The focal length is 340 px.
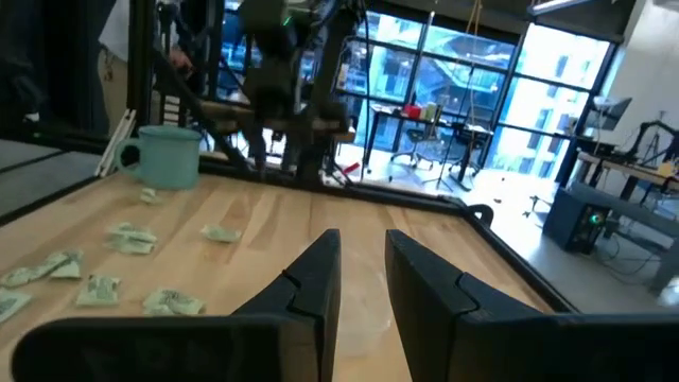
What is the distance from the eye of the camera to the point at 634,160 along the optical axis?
3.124 metres

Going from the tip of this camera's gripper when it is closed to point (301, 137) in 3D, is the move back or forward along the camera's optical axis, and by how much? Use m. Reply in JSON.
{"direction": "forward", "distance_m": 0.348}

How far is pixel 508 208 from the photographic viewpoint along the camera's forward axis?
12.656ft

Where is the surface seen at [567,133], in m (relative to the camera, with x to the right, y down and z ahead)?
(2.692, -0.648, 4.025)

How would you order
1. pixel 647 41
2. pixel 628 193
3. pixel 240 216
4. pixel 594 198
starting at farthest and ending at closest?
pixel 647 41
pixel 628 193
pixel 594 198
pixel 240 216

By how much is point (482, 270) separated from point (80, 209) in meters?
0.602

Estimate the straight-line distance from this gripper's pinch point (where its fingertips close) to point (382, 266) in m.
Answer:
0.405

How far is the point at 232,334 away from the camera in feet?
0.114

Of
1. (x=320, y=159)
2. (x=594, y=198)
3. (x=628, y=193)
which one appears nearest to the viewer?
(x=320, y=159)

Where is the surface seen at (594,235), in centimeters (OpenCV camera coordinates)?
(223.1, 40.4, 297.3)

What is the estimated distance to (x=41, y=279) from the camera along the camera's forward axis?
13.33 inches

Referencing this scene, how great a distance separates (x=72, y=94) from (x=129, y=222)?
335.5 cm

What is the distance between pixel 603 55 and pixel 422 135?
8.100 feet

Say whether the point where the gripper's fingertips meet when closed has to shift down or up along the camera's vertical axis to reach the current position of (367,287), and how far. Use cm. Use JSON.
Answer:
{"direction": "down", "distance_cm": 10.7}

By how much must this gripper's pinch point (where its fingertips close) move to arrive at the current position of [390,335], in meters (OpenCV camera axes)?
(0.046, 0.137, 0.255)

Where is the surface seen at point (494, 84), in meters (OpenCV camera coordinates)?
(1.935, -1.278, 4.231)

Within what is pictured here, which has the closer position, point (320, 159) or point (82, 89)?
point (320, 159)

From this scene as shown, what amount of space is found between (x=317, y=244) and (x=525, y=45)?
4997 millimetres

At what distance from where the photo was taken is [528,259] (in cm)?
267.2

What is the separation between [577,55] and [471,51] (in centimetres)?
128.9

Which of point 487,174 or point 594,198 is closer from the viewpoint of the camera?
point 594,198

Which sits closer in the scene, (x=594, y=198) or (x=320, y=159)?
(x=320, y=159)

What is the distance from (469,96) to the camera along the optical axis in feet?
13.969

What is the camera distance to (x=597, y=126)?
3.467 metres

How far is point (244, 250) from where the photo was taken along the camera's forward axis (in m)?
0.467

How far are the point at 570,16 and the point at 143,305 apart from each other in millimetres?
5241

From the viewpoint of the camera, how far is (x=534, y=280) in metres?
0.527
